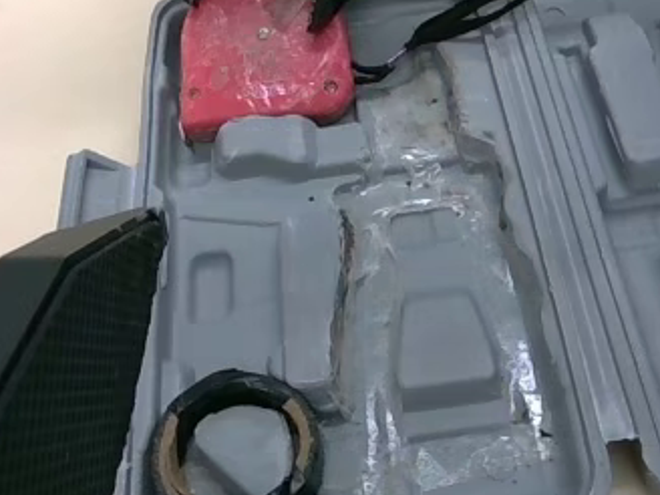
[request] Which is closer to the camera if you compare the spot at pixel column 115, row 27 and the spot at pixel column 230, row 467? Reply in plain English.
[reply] The spot at pixel column 230, row 467, by the look of it.
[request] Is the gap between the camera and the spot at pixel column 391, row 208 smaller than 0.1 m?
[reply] No.
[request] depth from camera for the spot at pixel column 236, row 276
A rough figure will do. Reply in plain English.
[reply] About 0.24 m.
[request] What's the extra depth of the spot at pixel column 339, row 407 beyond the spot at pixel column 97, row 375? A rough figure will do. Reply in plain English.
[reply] About 0.14 m further away.
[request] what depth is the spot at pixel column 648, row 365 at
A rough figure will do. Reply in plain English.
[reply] 0.20 m.
